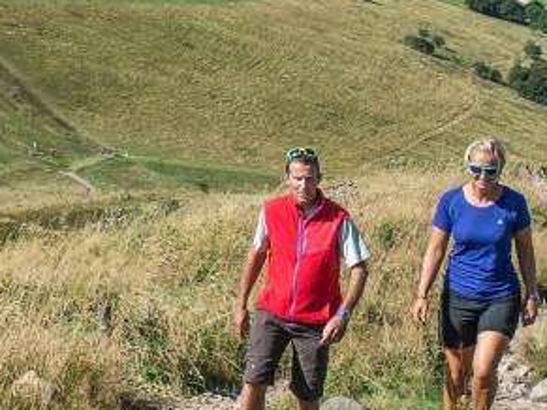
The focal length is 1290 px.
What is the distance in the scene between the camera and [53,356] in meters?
8.53

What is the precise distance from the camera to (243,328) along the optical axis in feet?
25.7

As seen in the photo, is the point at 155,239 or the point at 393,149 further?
the point at 393,149

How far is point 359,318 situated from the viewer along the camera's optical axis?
11207 millimetres

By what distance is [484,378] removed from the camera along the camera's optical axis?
788 cm

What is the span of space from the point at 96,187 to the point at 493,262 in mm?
41997

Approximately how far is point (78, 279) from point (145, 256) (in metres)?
2.17

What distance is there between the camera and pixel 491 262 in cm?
805

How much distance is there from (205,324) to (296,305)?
3004 millimetres

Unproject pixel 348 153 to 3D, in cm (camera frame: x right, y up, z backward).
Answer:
(378, 283, -7207)

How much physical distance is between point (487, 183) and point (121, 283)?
472 centimetres

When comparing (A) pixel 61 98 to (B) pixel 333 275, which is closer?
(B) pixel 333 275

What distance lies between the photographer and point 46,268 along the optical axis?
12.4 meters

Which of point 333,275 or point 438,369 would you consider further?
point 438,369

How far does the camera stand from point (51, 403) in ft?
26.3

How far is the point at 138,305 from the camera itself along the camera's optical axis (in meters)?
10.9

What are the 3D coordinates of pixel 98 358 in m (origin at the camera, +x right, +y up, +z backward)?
(-1.23, -1.06, -8.93)

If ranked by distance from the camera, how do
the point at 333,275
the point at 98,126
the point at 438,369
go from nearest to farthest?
the point at 333,275 → the point at 438,369 → the point at 98,126

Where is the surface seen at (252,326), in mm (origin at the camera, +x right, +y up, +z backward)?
(-150, -728, -7906)

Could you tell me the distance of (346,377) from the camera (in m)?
9.99

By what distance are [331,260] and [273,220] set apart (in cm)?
42

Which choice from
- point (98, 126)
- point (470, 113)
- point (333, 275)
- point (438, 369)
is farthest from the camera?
point (470, 113)

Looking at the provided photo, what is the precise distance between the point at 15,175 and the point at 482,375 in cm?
4467
